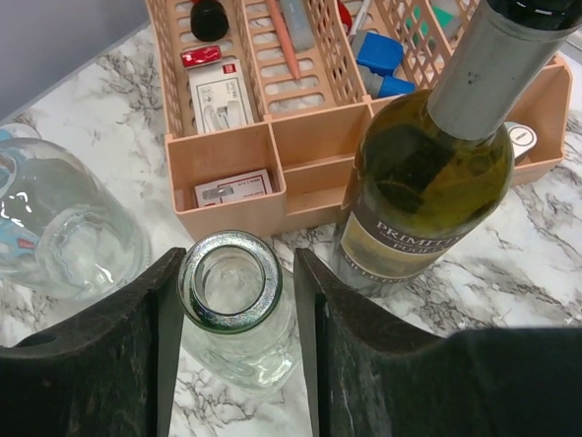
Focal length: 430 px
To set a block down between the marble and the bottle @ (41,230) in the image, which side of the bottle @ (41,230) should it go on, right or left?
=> right
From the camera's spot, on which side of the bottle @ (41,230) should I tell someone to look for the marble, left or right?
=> right
